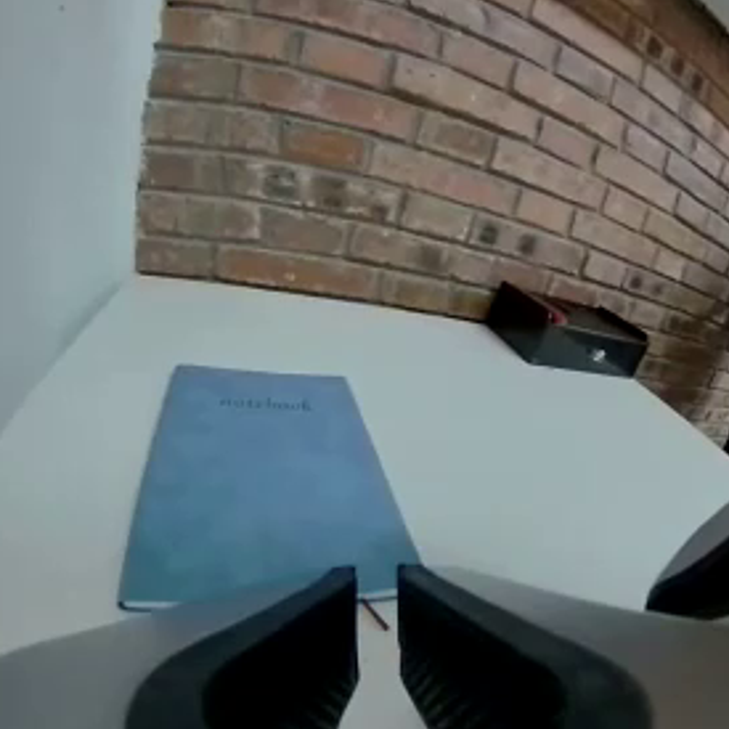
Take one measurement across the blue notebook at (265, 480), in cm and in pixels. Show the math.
Real size ~ 15.0 cm
Edge pixels: (139, 489), (382, 472)
Size in the image = sqrt((382 - 139)**2 + (489 - 472)**2) = 244 px
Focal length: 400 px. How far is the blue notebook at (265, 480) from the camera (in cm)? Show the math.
Distance = focal length * real size / size in the image = 400 * 15.0 / 244 = 24.6 cm
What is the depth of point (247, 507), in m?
0.21
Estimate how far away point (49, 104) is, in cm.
23.7
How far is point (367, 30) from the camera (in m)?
0.42
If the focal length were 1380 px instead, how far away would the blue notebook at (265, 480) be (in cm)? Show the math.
Distance = focal length * real size / size in the image = 1380 * 15.0 / 244 = 84.8 cm
